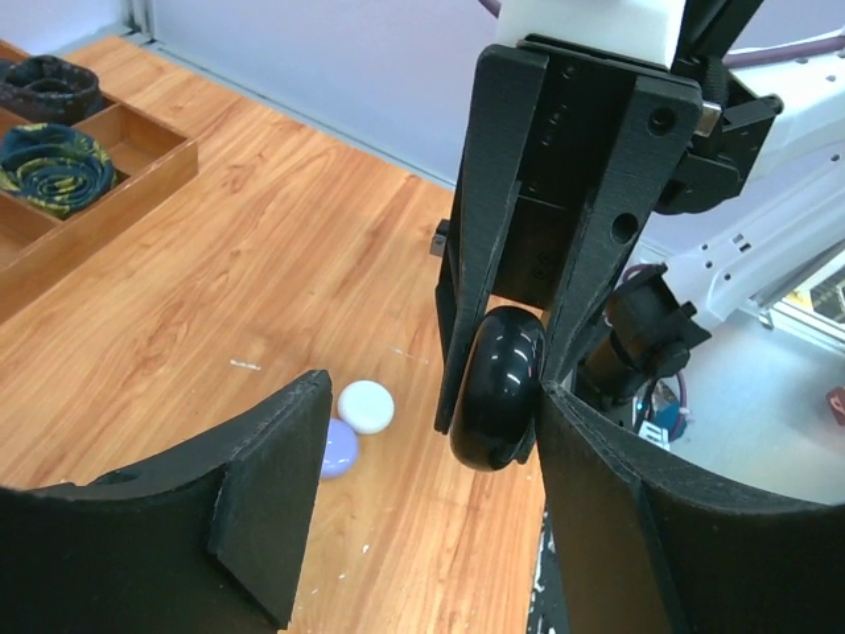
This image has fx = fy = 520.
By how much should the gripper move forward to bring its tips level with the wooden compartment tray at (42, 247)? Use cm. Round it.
Roughly 22cm.
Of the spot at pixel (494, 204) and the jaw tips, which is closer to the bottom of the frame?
The jaw tips are closer to the bottom edge than the spot at pixel (494, 204).
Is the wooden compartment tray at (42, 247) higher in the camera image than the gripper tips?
Yes.
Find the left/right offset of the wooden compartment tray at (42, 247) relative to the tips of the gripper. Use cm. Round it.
That's 32cm to the left.
